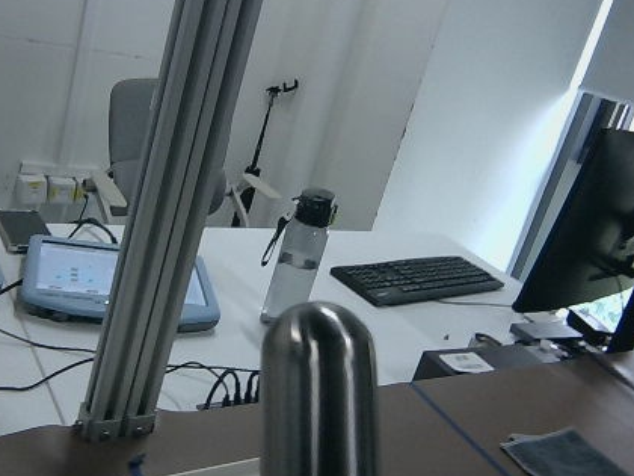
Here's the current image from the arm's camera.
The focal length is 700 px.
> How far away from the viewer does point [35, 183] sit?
251.1 centimetres.
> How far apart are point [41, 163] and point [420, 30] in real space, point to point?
146.5 centimetres.
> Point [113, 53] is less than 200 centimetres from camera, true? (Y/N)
N.
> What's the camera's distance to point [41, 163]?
255.0 centimetres.
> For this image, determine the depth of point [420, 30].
248.8 centimetres.
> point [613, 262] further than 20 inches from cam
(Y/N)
Y.
